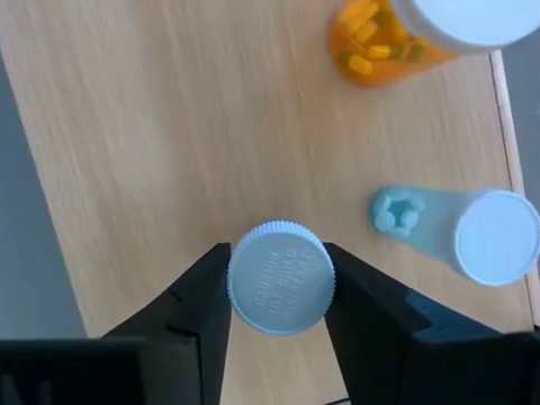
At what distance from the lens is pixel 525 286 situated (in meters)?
0.176

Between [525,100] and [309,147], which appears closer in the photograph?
[309,147]

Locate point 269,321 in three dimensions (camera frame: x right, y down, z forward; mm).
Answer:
(0, 29, 89)

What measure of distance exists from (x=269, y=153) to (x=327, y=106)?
0.103 ft

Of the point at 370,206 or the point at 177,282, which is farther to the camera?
the point at 370,206

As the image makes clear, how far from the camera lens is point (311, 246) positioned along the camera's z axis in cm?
9.0

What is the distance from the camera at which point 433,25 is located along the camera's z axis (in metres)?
0.090

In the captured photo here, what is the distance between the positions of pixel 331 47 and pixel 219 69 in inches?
1.84

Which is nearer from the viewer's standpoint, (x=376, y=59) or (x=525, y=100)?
(x=376, y=59)

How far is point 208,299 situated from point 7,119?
174 millimetres

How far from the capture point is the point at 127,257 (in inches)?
5.85

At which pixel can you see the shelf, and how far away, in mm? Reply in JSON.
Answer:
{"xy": [172, 146], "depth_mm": 147}

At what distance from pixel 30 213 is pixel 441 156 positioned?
20.2 centimetres

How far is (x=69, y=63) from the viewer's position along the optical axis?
138 mm

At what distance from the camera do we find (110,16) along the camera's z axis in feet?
0.456

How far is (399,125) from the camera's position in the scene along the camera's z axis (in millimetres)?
159

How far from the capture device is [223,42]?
0.479 ft

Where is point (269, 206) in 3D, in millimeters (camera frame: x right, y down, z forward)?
(0, 2, 155)
